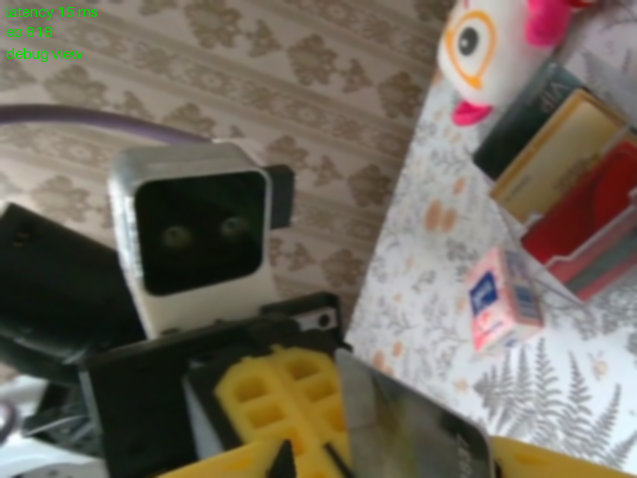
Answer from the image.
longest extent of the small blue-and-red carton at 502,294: 79 mm.
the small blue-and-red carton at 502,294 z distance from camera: 346 mm.
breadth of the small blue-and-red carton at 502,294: 50 mm.
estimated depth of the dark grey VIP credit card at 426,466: 82 mm.
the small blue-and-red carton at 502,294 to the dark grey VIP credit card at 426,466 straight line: 279 mm.
